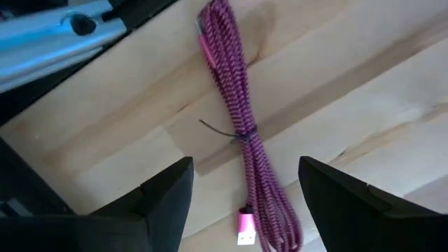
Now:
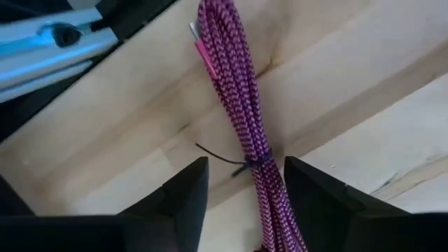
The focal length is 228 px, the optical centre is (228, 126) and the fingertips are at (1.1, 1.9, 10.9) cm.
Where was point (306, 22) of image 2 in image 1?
[289, 21]
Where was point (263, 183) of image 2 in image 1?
[250, 154]
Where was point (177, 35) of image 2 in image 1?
[180, 28]
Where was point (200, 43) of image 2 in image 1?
[203, 37]
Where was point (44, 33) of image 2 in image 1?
[64, 23]
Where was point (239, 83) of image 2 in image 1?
[234, 72]
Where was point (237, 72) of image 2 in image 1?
[233, 63]
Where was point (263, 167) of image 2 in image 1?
[250, 139]
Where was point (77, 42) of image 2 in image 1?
[93, 30]
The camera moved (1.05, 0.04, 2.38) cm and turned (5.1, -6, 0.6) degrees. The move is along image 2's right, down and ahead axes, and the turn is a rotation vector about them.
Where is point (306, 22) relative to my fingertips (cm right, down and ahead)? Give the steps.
Same point in image 1: (289, 21)
Lens distortion: small
Without the rotation = (289, 21) rotated by (-5.1, 6, -0.6) degrees = (312, 41)
Parallax in y = 41 - 22 = 19 px
Pixels from centre = 41 - 126 = -85 px
Depth = (focal length * move down - pixels from centre * move ahead) / parallax = (228 * 0.04 - (-85) * 2.38) / 19 = (9.12 - (-202.3)) / 19 = 211.42 / 19 = 11.1 cm
Right of the camera = (x - centre x) * depth / focal length = (306 - 228) * 11.1 / 228 = 3.8 cm
Down from the camera = (y - centre y) * depth / focal length = (22 - 126) * 11.1 / 228 = -5.1 cm
Offset = (right, down, depth) - fingertips = (3.8, -5.1, 11.1) - (1.1, 1.9, 10.9) = (2.7, -7.0, 0.2) cm
Between the fingers? no
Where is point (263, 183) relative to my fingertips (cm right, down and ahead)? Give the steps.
Same point in image 1: (250, 154)
Lens distortion: small
Without the rotation = (250, 154) rotated by (-5.1, 6, -0.6) degrees = (275, 175)
Parallax in x = 275 - 263 = 12 px
Pixels from centre = 275 - 228 = 47 px
Depth = (focal length * move right - pixels from centre * move ahead) / parallax = (228 * 1.05 - 47 * 2.38) / 12 = (239.4 - 111.86) / 12 = 127.54 / 12 = 10.6 cm
Right of the camera = (x - centre x) * depth / focal length = (263 - 228) * 10.6 / 228 = 1.6 cm
Down from the camera = (y - centre y) * depth / focal length = (183 - 126) * 10.6 / 228 = 2.6 cm
Offset = (right, down, depth) - fingertips = (1.6, 2.6, 10.6) - (1.1, 1.9, 10.9) = (0.5, 0.7, -0.3) cm
Between the fingers? yes
